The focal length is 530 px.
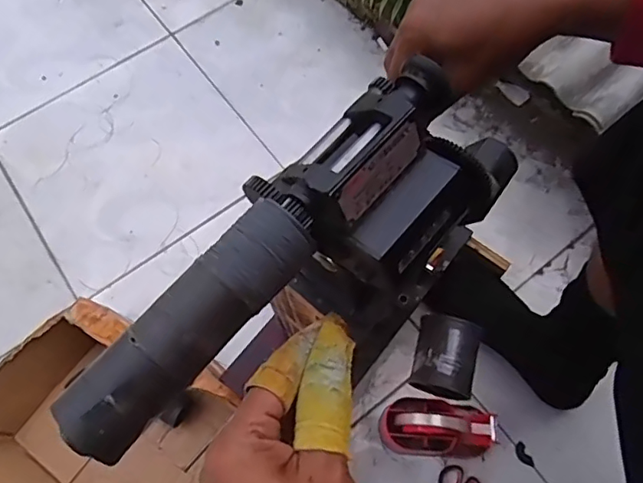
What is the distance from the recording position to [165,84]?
0.997 m

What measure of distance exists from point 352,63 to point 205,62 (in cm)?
28.2

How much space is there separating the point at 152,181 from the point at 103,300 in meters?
0.220

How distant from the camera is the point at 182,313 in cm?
26.5

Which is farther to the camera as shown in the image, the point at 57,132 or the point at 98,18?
the point at 98,18

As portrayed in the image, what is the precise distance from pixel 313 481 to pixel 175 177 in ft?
2.455

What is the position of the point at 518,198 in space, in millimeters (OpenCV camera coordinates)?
(338, -76, 915)

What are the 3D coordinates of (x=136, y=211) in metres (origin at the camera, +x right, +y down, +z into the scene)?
(-0.314, -0.051, 0.903)

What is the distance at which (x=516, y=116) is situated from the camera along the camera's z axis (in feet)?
3.149

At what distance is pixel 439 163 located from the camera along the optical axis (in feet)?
1.071

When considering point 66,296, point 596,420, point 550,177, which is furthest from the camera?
point 550,177

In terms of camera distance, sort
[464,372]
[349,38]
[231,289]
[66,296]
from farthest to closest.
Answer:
[349,38] → [66,296] → [464,372] → [231,289]

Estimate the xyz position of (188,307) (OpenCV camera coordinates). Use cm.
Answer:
(-6.6, 3.2, 26.6)

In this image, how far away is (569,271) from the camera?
867 mm

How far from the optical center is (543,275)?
86.2cm

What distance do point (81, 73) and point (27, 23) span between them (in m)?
0.185

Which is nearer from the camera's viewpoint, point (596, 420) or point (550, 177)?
point (596, 420)

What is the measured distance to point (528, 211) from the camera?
2.983ft

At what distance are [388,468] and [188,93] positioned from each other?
2.382 ft

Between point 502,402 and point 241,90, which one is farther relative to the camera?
point 241,90

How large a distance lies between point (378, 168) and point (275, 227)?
0.234 feet

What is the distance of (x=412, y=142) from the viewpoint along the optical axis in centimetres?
32.3

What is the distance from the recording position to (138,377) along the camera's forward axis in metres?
0.255
